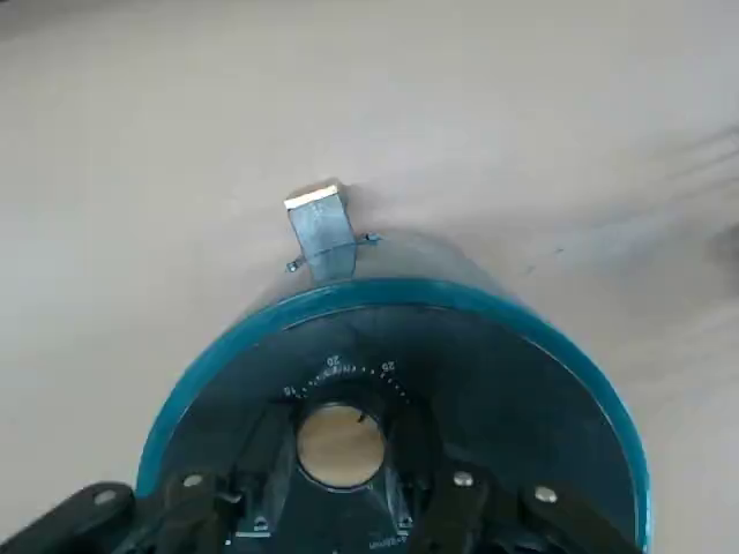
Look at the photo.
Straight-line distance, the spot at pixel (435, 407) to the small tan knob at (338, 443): 41mm.
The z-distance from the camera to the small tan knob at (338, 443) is 149mm.
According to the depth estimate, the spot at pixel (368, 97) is 401mm from the camera.
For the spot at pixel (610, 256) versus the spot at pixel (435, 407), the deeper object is the spot at pixel (610, 256).
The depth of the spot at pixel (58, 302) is 436mm.
